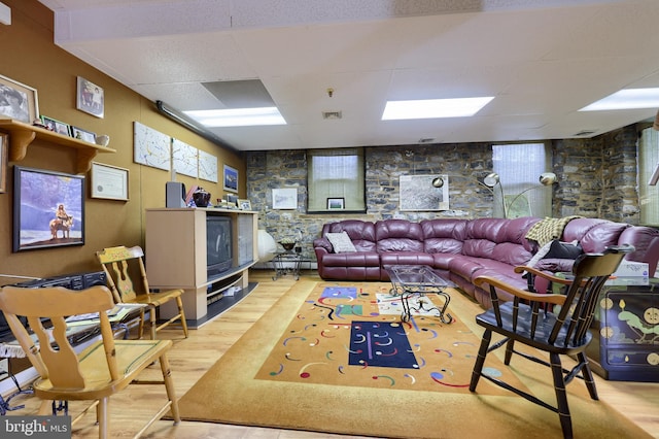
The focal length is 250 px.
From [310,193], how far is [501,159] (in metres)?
3.68

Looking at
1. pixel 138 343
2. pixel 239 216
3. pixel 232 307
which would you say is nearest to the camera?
pixel 138 343

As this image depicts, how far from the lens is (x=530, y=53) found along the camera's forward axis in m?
2.04

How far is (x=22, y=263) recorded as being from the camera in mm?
1621

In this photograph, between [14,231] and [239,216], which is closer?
[14,231]

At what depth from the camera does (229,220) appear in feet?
10.8

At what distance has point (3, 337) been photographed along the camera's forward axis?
1.26m

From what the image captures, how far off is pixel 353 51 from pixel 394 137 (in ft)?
8.06

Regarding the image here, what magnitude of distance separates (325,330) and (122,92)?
2.98m

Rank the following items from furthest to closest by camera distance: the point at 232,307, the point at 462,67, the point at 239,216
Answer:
1. the point at 239,216
2. the point at 232,307
3. the point at 462,67

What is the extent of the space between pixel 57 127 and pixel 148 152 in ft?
3.00

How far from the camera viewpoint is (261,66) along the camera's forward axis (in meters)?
2.20

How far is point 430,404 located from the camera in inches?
54.4

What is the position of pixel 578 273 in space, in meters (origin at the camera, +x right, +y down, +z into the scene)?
(1.07, 0.23, 1.08)

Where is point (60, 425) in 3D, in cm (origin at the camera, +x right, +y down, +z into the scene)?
(-112, 85, 104)

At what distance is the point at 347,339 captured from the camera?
6.93ft

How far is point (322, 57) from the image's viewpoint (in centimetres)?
207

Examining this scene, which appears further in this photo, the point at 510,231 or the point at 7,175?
the point at 510,231

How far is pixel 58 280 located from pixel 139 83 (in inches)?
75.2

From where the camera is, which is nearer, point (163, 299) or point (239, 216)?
point (163, 299)

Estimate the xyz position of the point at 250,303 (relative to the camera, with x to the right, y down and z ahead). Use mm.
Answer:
(-967, 1030, 3078)

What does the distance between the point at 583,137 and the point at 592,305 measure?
4877mm

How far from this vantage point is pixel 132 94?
2.53m
